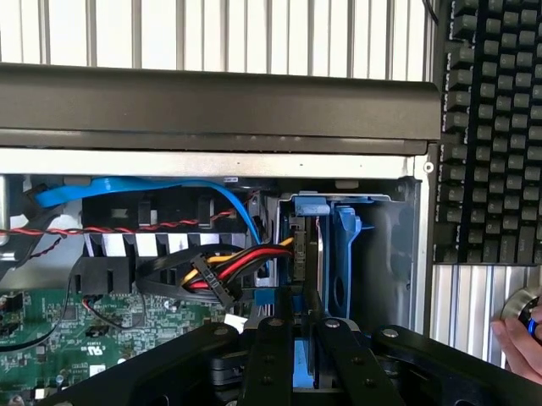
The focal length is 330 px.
Q: closest to cam between the disk at x=306, y=254 and the keyboard at x=492, y=127? Reply in plain English.
A: The disk.
Q: Has the spot at pixel x=233, y=178 got more than 300 mm of space between it and the camera?
A: no
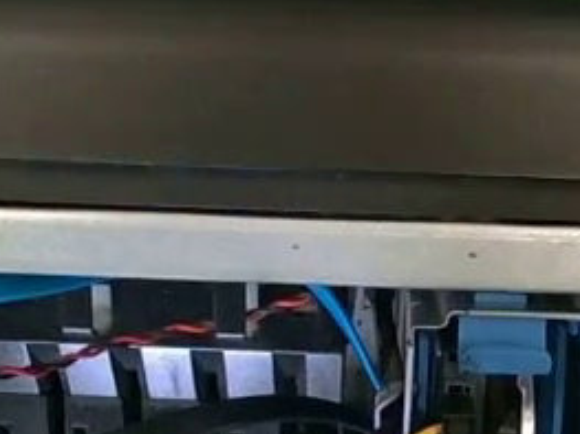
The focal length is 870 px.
Q: Has the spot at pixel x=424, y=219 got more than 90 mm of space between it and the camera?
A: yes
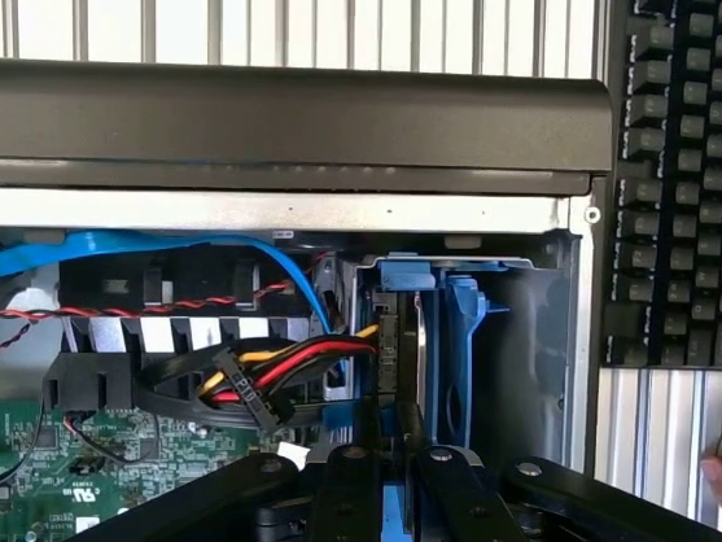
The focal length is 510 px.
Q: Has the spot at pixel x=513, y=99 got more than 400 mm of space between it and the camera?
A: no
